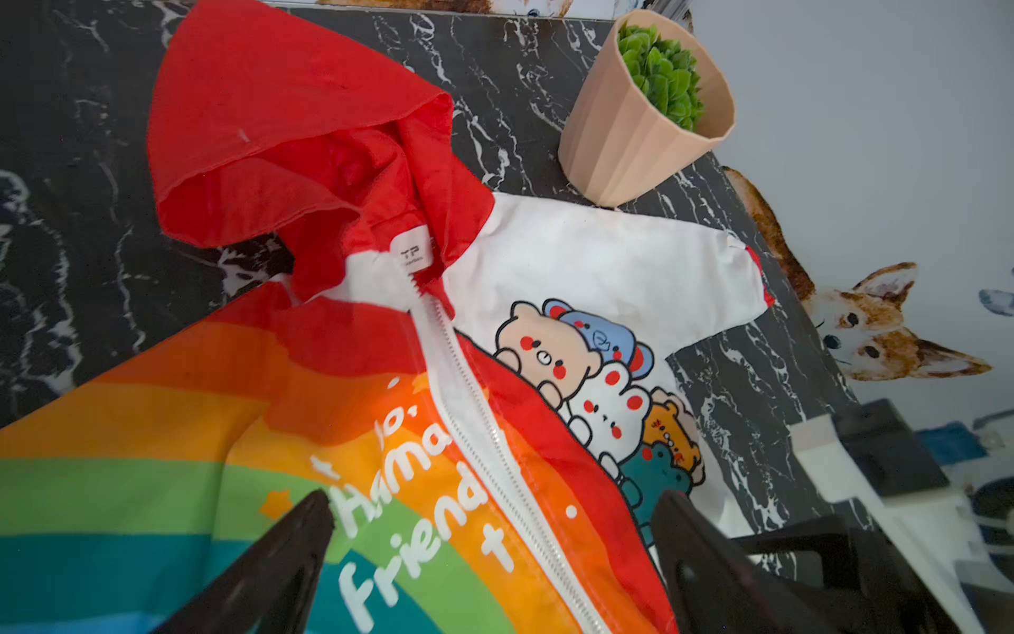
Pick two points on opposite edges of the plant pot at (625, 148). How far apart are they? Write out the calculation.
Actual span ≈ 11.7 cm
Opposite edges: (598, 55), (675, 172)
Span in pixels = √((675 − 598)² + (172 − 55)²) = 140 px
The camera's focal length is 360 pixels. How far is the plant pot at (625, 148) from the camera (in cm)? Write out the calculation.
Distance from the camera = focal length × actual span / span in pixels = 360 × 11.7 / 140 = 30.1 cm
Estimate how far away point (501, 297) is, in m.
0.303
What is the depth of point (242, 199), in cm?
21.7
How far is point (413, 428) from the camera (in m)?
0.242
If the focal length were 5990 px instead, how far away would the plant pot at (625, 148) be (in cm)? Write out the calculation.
Distance from the camera = focal length × actual span / span in pixels = 5990 × 11.7 / 140 = 500.6 cm
